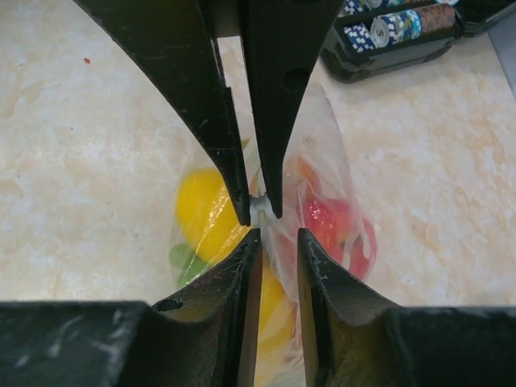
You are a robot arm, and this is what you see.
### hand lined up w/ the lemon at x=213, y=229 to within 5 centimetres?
No

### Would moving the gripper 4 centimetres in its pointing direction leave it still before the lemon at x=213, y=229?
Yes

